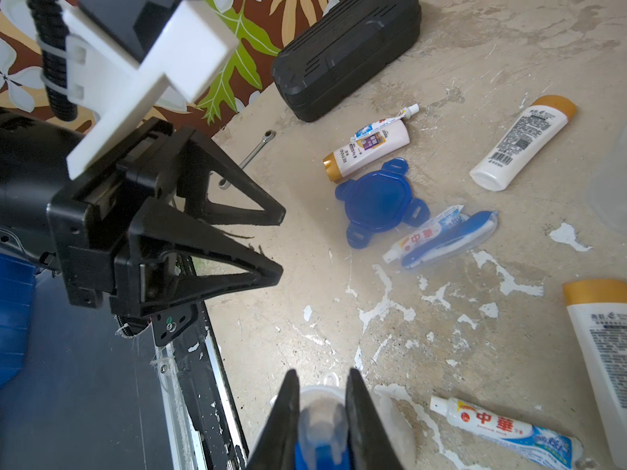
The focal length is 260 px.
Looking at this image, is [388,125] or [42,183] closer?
[42,183]

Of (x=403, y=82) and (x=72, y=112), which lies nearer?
(x=72, y=112)

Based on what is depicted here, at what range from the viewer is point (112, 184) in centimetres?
12.8

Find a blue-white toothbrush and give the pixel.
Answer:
(451, 241)

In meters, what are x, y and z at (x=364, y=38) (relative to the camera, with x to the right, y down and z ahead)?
(0.078, -0.278, 0.398)

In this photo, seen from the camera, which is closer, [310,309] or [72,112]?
[72,112]

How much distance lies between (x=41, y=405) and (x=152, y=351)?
0.235 meters

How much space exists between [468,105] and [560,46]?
0.416 ft

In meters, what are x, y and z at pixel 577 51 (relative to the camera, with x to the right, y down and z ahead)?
(0.326, -0.212, 0.318)

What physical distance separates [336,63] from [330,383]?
0.411 meters

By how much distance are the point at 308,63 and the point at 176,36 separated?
1.246ft

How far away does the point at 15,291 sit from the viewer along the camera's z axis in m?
0.561

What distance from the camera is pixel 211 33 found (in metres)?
0.102

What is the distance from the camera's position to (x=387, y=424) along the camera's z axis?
9.03 inches

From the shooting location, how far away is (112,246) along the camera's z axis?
122 mm

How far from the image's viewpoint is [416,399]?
24.3cm

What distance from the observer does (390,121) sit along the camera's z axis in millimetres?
370

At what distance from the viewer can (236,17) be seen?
1.739 ft
